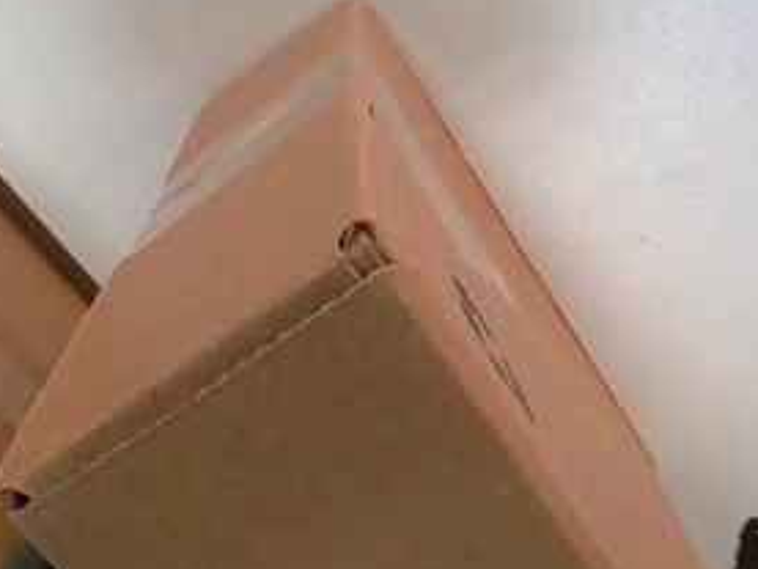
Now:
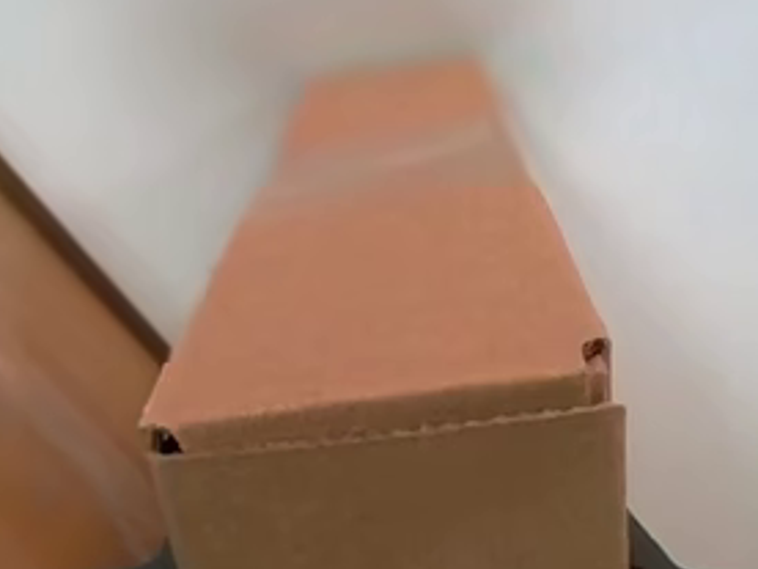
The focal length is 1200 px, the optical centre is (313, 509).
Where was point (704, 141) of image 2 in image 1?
out of view
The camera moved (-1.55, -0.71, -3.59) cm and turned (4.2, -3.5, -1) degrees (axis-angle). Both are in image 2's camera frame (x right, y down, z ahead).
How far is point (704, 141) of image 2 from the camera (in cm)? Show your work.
Match in image 1: out of view, so can't triangulate
Depth ≈ 34.1 cm
